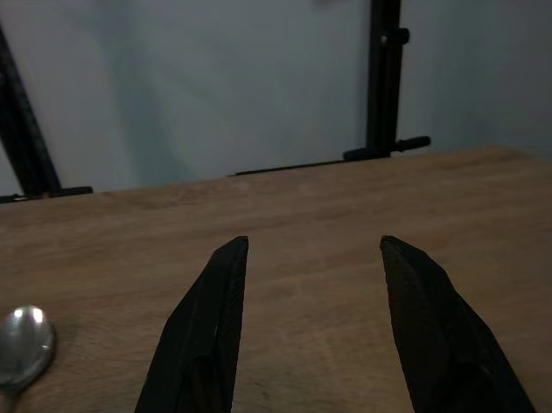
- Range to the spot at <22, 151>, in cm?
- Approx. 71.3 cm
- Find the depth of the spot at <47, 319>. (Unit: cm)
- Approx. 27.7 cm
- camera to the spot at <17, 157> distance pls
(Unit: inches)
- Approx. 28.3 in
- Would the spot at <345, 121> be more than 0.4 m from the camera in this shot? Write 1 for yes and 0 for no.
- 1
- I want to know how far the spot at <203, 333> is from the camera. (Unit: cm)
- Approx. 6.9 cm
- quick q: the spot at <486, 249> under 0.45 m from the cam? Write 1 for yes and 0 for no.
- 1
